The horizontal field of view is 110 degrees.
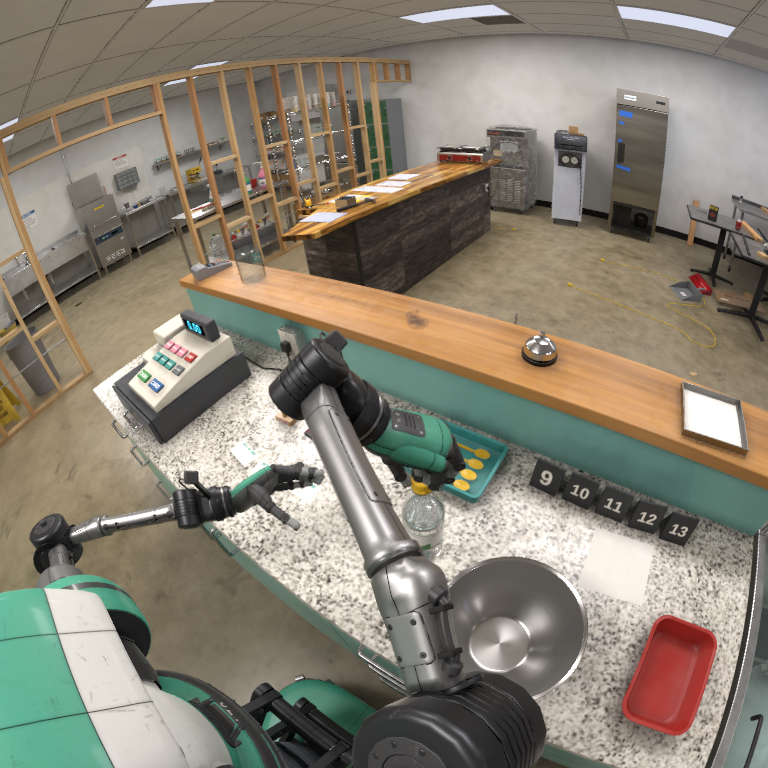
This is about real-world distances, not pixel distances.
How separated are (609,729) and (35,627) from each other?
0.817 meters

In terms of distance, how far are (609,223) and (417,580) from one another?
5727mm

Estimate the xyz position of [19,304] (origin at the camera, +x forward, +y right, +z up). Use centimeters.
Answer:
(486.1, -642.6, 140.2)

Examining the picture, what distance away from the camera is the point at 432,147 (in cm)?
608.8

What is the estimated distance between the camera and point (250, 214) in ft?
13.695

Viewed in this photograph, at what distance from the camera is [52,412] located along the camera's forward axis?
279.5cm

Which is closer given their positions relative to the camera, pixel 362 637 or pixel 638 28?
pixel 362 637

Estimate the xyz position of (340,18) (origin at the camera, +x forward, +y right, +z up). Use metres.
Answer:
(3.074, -0.479, 4.024)

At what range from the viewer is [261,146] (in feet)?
12.911

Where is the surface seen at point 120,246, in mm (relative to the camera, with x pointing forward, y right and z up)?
(5687, -4645, 2424)

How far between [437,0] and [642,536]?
4.528 m

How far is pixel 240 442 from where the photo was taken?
3.523 feet

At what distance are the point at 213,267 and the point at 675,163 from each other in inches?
233.35

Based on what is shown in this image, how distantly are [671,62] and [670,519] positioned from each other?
19.766 ft

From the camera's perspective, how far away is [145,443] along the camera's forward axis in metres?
1.103

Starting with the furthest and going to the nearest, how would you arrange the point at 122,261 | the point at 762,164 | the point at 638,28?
the point at 122,261, the point at 762,164, the point at 638,28

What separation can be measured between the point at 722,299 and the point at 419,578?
15.191 feet

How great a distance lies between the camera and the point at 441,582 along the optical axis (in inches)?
8.74

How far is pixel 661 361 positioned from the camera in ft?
8.172

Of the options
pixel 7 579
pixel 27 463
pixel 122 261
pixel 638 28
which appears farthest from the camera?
pixel 122 261

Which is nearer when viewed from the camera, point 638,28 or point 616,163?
point 638,28

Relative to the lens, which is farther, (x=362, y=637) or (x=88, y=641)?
(x=362, y=637)

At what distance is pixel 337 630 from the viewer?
92.4cm
